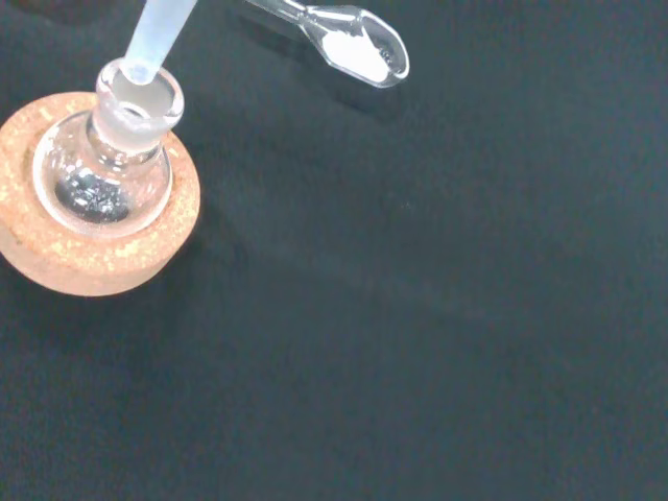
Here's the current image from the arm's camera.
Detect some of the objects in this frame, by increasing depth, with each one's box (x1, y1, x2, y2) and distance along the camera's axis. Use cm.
1. glass round-bottom flask: [32, 59, 184, 238], 22.9 cm
2. glass weighing funnel: [247, 0, 409, 89], 37.5 cm
3. white powder: [321, 31, 389, 82], 37.7 cm

